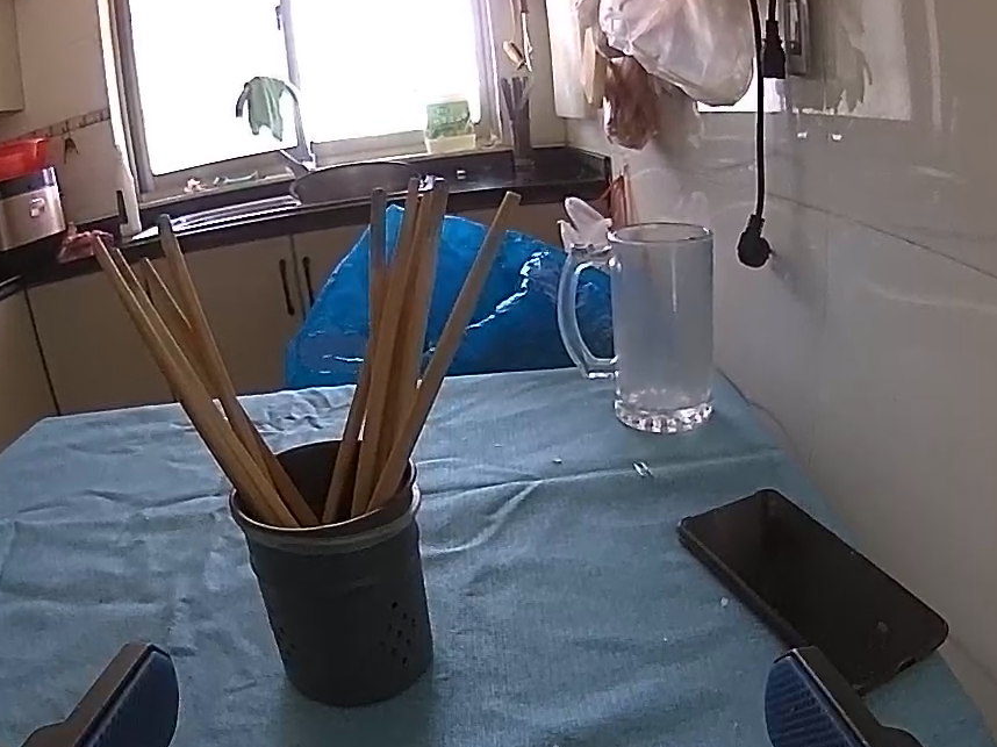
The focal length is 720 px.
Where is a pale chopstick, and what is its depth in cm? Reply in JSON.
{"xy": [389, 486], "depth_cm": 31.0}
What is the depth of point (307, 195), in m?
1.61
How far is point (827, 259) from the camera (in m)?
0.59
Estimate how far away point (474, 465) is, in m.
0.52
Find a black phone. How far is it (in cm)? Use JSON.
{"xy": [816, 591], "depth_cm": 33.7}
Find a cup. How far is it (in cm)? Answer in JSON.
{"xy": [660, 266], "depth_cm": 48.7}
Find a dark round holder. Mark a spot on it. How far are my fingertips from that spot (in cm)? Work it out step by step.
Where the fingertips would meet: at (476, 641), depth ~ 12.9 cm
Dark round holder: at (344, 591), depth ~ 28.4 cm
Ahead = object depth - fingertip depth = 28.4 - 12.9 = 15.5 cm
Right of the fingertips ~ -5.2 cm
Down from the fingertips ~ 2.3 cm
Straight-line distance = sqrt(ahead**2 + right**2 + down**2) = sqrt(15.5**2 + (-5.2)**2 + 2.3**2) = 16.5 cm
